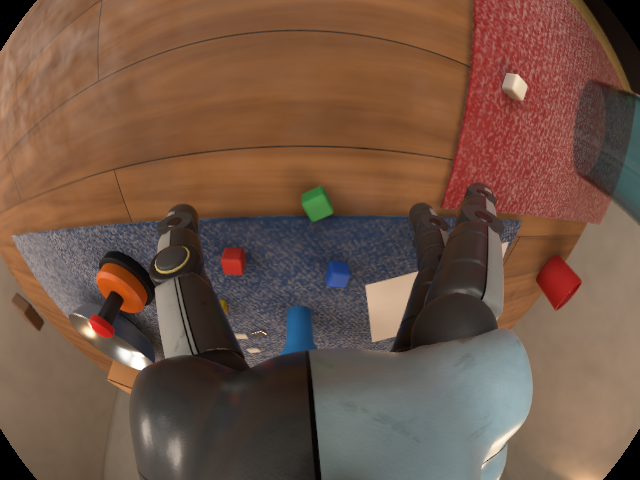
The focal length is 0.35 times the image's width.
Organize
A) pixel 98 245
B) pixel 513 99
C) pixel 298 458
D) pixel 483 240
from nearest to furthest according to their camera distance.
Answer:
pixel 298 458 → pixel 483 240 → pixel 513 99 → pixel 98 245

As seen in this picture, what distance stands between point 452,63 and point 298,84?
0.127 meters

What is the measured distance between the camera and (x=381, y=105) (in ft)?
0.468

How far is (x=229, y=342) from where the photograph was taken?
6.9 centimetres

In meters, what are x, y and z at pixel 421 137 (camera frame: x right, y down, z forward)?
(0.084, -0.085, 0.159)

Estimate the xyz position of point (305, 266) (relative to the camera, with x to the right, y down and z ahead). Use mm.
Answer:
(-15, 27, 224)

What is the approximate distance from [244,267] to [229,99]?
5.81 inches

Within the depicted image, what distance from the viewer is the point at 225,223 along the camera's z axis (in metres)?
0.186

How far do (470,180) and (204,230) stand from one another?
259 mm

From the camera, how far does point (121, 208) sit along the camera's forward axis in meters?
0.168

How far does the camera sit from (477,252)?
6.0 cm

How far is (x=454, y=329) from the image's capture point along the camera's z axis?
0.041 m

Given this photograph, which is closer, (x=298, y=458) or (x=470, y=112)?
(x=298, y=458)

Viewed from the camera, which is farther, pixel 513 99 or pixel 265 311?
pixel 265 311

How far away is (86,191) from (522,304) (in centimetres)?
85.5

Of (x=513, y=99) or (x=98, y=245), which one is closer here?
(x=513, y=99)

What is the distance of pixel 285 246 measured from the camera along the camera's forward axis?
207 millimetres

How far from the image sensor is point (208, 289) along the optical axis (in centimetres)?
8.7

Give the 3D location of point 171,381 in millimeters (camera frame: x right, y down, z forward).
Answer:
(-30, 29, 32)

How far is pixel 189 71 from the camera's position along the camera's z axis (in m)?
0.111

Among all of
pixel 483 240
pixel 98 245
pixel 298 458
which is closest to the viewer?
pixel 298 458

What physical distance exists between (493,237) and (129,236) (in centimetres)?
29.7

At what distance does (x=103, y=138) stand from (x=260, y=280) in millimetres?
224
